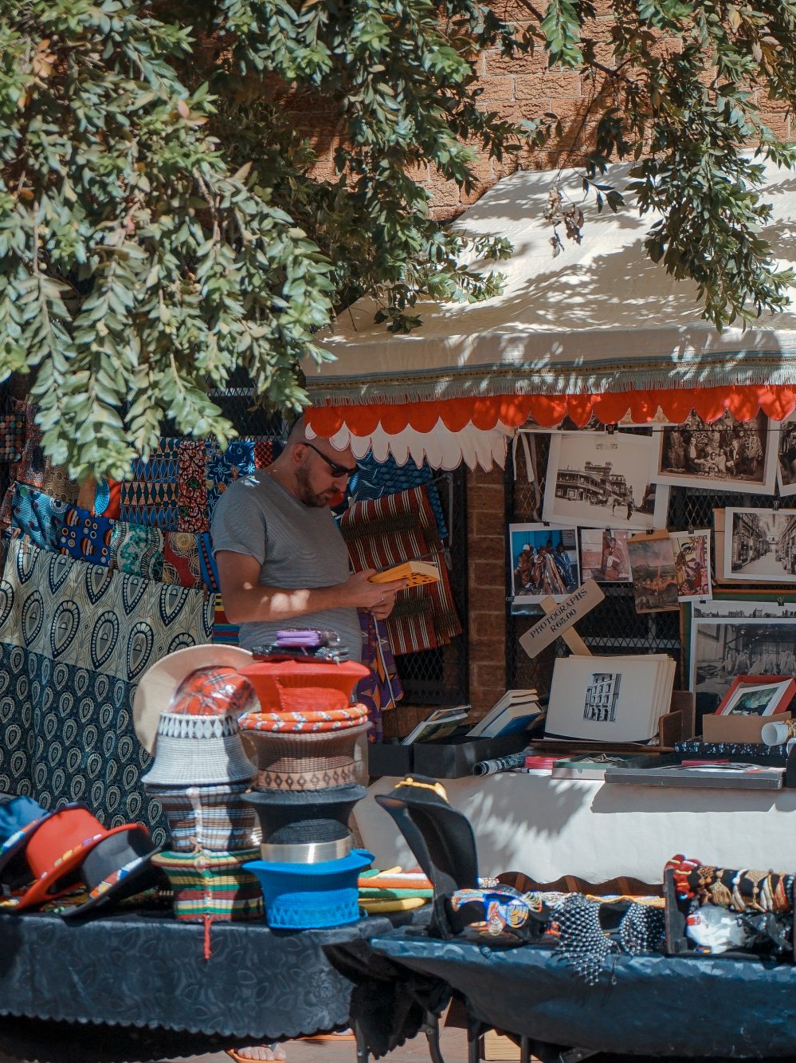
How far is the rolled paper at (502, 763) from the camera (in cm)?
600.8
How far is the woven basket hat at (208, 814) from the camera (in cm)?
409.4
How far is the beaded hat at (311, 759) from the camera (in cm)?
398.4
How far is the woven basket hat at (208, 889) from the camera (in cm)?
402.0
